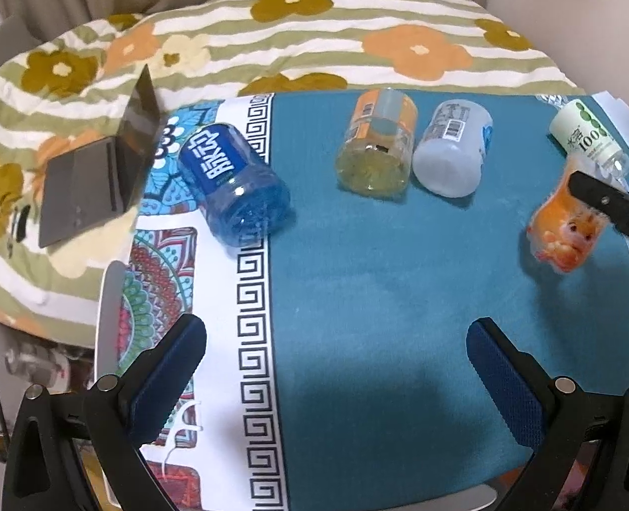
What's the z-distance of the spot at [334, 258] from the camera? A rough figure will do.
234 mm.

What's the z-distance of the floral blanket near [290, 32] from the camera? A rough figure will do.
662 mm.

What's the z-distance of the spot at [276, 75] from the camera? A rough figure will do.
602 mm.

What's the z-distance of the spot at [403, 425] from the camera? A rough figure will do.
183 mm.

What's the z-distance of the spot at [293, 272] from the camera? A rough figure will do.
232 mm.

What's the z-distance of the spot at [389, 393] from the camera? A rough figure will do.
194 mm.

